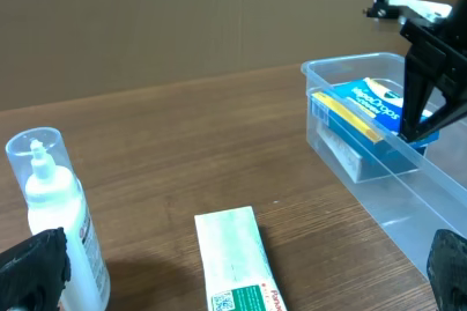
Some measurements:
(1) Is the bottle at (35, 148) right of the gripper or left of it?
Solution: Left
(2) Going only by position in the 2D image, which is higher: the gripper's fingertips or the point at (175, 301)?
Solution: The gripper's fingertips
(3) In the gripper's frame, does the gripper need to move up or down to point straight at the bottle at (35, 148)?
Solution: Down
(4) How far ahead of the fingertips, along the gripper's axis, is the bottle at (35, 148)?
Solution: 107 millimeters
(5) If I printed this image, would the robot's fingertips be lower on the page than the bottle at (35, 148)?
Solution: Yes
